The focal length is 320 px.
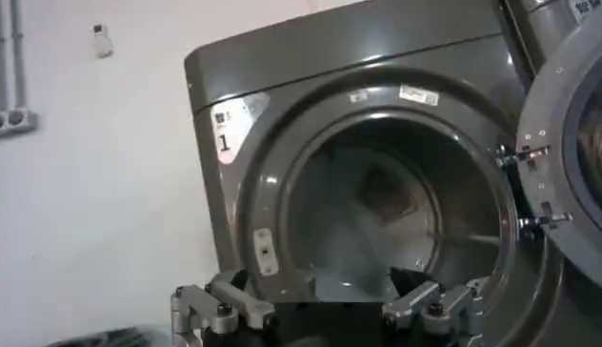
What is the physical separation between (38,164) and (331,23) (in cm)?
28.7

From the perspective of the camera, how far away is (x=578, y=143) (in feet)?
0.55

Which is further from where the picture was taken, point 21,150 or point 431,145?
point 21,150

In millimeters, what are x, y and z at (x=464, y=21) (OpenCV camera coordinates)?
(108, -100, 207)

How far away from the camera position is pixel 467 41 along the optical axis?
204 millimetres

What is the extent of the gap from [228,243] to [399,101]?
14.1cm

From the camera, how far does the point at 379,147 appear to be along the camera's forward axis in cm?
23.0

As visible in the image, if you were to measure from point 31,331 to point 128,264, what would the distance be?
93 mm

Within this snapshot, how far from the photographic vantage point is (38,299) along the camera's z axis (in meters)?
0.26

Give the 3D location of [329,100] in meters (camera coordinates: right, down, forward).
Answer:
(0.018, -0.047, 0.206)

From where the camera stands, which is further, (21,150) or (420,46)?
(21,150)

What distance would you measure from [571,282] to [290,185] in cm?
17.4

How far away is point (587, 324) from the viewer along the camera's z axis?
178 millimetres

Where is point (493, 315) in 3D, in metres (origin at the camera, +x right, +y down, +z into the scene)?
(0.111, 0.081, 0.178)

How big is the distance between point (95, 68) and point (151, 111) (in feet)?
0.24

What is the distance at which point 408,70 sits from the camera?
0.20 metres

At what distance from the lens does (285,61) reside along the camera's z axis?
0.21 metres

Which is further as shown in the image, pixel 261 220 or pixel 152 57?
pixel 152 57

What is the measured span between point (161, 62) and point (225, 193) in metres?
0.18

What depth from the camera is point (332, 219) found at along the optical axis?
23.6 centimetres

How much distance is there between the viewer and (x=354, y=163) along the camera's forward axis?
0.761 feet
